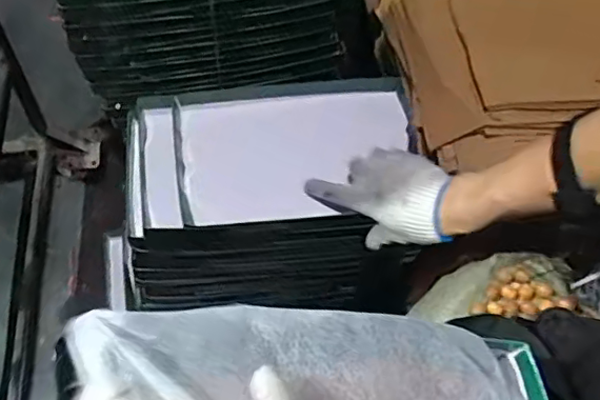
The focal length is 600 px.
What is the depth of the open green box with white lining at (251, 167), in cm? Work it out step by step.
Edges: (127, 169), (408, 141)
True size ≈ 37.9 cm
Apparent size = sqrt((408 - 127)^2 + (169 - 141)^2) = 282 px
Distance from the camera = focal length * true size / apparent size = 600 * 37.9 / 282 = 80.6 cm
